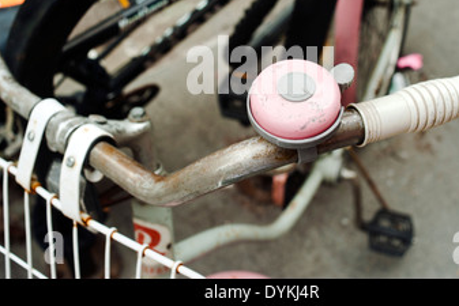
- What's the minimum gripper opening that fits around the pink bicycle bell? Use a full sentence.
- The breadth of the pink bicycle bell is about 72 millimetres.
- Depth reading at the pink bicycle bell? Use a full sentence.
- In camera coordinates, the pink bicycle bell has a depth of 595 millimetres.
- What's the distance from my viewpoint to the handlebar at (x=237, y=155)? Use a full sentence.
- Seen from the camera, the handlebar at (x=237, y=155) lies at a depth of 619 millimetres.
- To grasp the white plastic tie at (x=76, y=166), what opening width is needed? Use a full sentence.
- From the image, the width of the white plastic tie at (x=76, y=166) is estimated at 16 millimetres.
